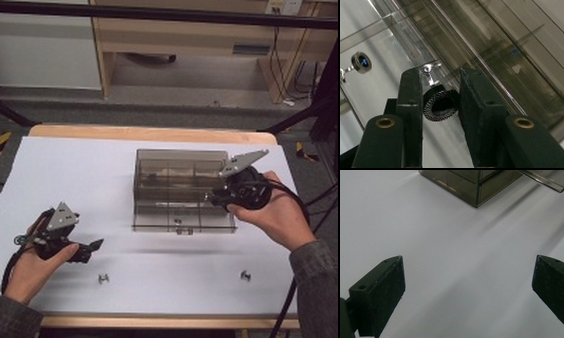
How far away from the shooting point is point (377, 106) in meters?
0.24

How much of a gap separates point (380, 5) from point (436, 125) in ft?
0.49

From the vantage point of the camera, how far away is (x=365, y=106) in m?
0.24

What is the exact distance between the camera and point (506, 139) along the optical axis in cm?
7.0

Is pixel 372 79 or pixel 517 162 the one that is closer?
pixel 517 162

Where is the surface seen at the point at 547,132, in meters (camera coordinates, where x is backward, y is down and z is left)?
(-0.070, 0.014, -0.027)

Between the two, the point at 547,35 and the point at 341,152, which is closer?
the point at 341,152

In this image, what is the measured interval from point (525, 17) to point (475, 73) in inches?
7.94

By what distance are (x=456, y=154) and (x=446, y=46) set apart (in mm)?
120

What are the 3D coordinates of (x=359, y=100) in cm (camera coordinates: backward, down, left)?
(-24.1, 1.9, 10.1)

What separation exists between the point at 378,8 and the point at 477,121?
0.750 ft

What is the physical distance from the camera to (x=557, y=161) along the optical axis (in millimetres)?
59

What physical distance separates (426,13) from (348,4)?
149mm

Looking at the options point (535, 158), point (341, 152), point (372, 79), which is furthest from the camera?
point (372, 79)

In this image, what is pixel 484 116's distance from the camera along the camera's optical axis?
0.08 m

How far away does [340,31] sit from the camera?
263 millimetres

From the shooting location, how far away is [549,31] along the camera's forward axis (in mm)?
260

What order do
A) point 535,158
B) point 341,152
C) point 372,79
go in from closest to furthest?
point 535,158, point 341,152, point 372,79

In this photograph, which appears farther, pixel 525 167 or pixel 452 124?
pixel 452 124

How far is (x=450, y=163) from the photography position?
24.2 cm

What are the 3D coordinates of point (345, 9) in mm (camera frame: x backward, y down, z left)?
(-274, -95, 136)

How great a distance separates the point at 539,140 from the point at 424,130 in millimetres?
192

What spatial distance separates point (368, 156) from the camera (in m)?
0.06
